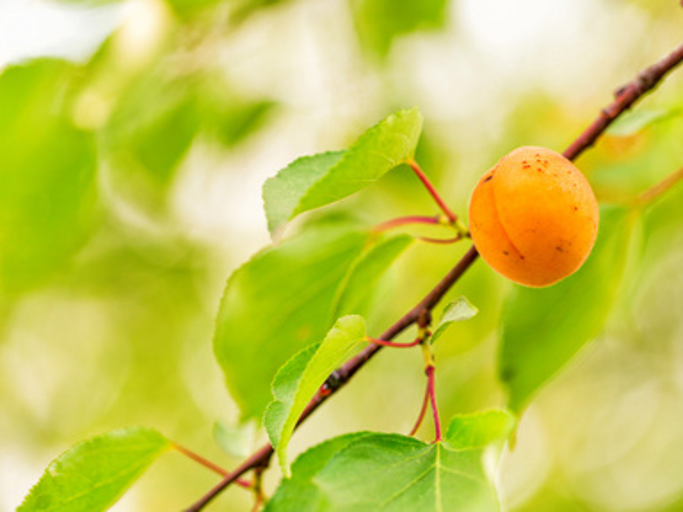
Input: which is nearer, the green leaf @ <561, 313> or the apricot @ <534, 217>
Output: apricot
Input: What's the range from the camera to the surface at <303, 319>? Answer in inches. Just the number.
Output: 15.5
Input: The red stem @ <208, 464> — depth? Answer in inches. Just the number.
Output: 15.0
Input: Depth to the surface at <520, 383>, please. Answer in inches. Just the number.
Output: 15.8
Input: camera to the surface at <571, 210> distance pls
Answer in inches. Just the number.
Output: 12.9
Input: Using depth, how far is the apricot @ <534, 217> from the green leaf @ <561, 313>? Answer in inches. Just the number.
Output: 3.4
